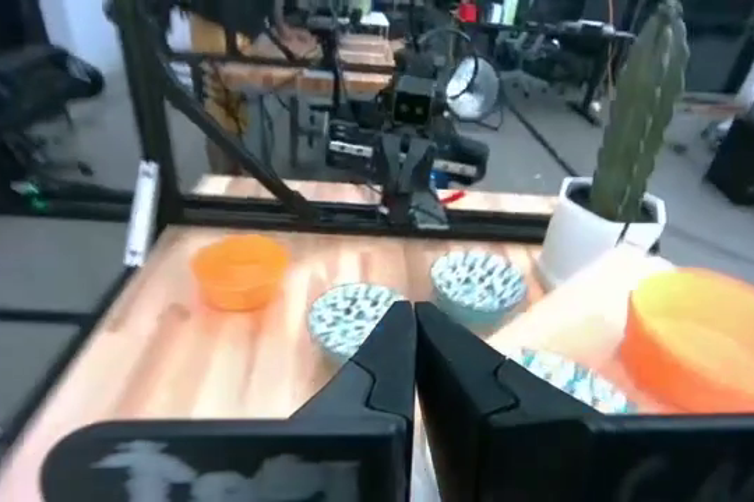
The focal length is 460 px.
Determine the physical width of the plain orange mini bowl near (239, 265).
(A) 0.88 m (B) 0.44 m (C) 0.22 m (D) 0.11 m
(D)
